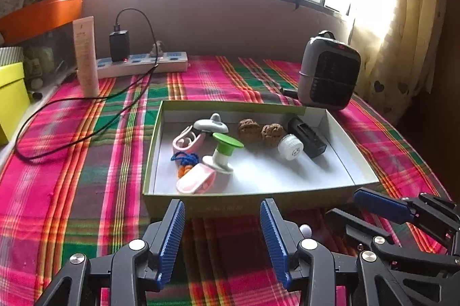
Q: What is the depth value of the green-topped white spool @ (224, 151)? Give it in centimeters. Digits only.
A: 20.1
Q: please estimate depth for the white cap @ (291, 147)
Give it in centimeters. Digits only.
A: 22.7
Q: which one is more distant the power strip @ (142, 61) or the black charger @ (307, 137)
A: power strip
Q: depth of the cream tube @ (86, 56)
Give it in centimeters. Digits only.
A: 26.5
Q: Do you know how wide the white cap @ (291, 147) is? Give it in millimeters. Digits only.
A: 30
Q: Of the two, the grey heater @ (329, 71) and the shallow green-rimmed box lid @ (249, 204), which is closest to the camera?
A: shallow green-rimmed box lid
